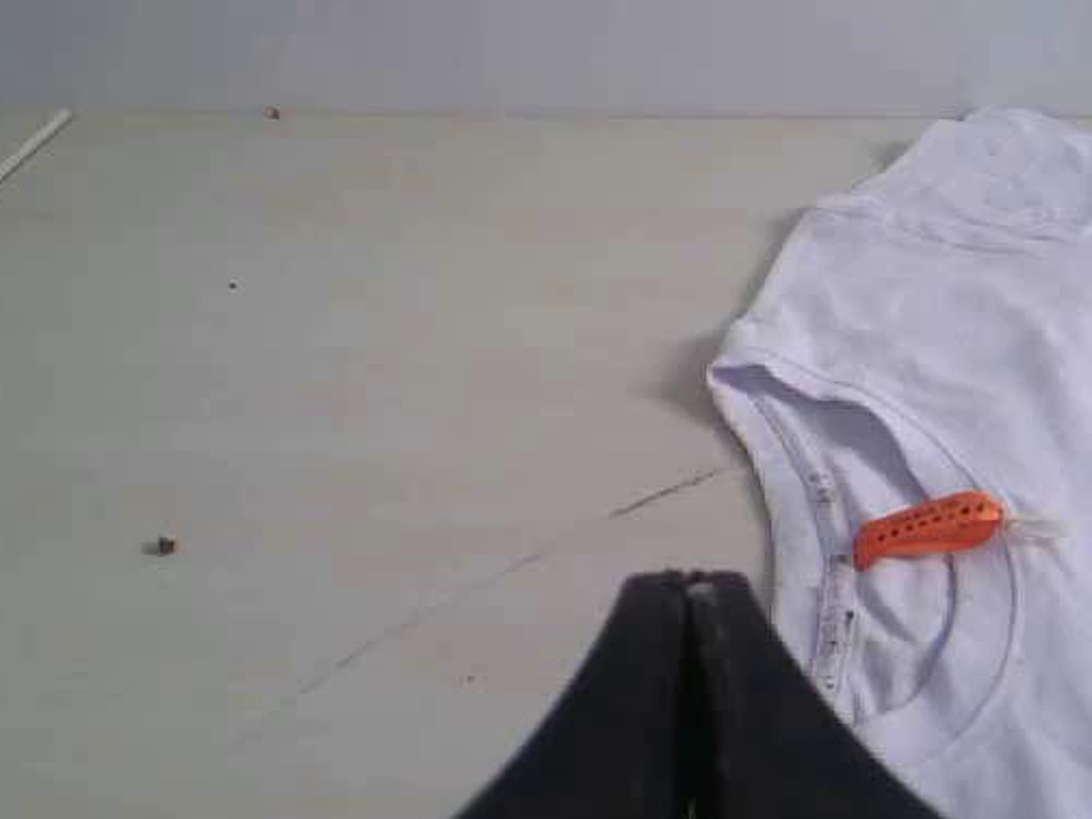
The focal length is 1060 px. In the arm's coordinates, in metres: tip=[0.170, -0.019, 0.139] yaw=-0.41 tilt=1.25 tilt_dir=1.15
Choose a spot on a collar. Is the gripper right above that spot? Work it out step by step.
Collar: at (826, 525)
Spot straight below the gripper: below the picture
Gap right in the picture ≈ 0.059 m
Gap up in the picture ≈ 0.186 m
Picture right, in the arm's axes = (cos(yaw), sin(yaw)) = (cos(-0.41), sin(-0.41)) = (0.917, -0.399)
Picture up, in the arm's axes = (-sin(yaw), cos(yaw)) = (0.399, 0.917)
Move = gap right * picture right + gap up * picture up = 0.059 * (0.917, -0.399) + 0.186 * (0.399, 0.917) = (0.128, 0.147) m
Goal = tip + move = (0.170, -0.019) + (0.128, 0.147) = (0.298, 0.128) m
Distance to move = sqrt(0.128^2 + 0.147^2) = 0.195 m
Lined up (within 0.02 m)? 0.195 >= 0.02, so no
